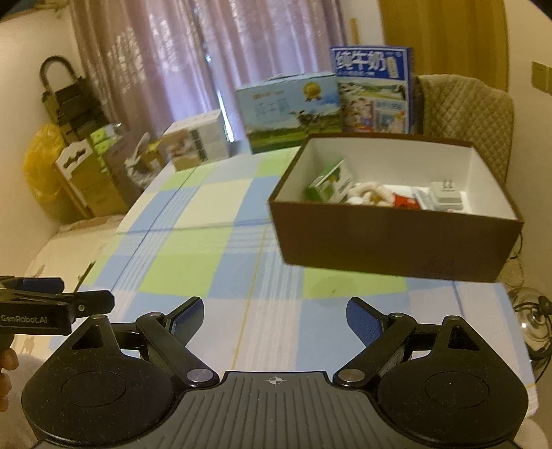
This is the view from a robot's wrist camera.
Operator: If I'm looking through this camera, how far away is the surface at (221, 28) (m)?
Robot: Its depth is about 1.166 meters.
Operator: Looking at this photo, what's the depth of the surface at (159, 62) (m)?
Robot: I'd estimate 1.317 meters.
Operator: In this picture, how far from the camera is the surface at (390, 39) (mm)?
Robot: That's 545 millimeters.
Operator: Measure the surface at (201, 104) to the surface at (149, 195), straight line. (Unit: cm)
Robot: I get 117.3 centimeters.
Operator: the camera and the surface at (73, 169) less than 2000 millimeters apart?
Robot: yes
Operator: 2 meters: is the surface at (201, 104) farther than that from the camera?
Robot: no
